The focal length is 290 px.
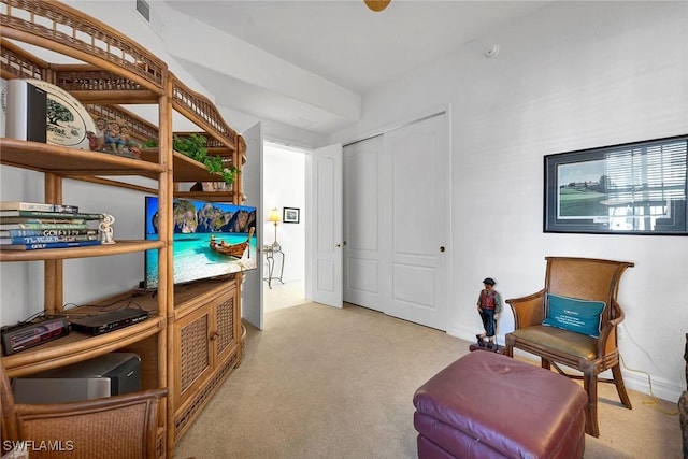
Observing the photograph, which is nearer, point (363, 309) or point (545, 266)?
point (545, 266)

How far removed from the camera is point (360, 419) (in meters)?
1.79

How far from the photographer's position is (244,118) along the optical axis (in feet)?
12.5

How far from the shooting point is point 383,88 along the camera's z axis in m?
3.89

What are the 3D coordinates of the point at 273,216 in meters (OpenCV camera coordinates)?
(-1.46, -0.27, 5.93)

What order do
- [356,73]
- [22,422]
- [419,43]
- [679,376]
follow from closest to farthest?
1. [22,422]
2. [679,376]
3. [419,43]
4. [356,73]

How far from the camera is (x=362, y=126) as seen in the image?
4176 millimetres

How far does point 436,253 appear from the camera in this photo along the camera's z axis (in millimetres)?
3363

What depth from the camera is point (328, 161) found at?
14.4 ft

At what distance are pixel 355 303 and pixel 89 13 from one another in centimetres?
406

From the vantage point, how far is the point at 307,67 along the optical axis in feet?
11.3

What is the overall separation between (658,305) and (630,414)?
0.77m

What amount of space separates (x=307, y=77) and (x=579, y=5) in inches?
105

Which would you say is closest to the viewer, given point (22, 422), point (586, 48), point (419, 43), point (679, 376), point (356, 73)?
point (22, 422)

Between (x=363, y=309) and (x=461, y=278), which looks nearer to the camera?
(x=461, y=278)

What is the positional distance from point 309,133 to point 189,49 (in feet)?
7.17

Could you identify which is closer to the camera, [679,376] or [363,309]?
[679,376]

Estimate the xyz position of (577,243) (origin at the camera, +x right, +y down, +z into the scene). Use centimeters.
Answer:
(191, 11, 234)

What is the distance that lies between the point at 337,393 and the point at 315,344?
896 millimetres

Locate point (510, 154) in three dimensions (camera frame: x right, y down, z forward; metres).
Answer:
(1.58, -0.72, 2.73)

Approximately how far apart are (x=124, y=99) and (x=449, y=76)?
9.94 feet

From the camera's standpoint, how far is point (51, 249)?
1070mm

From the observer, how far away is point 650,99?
6.66ft
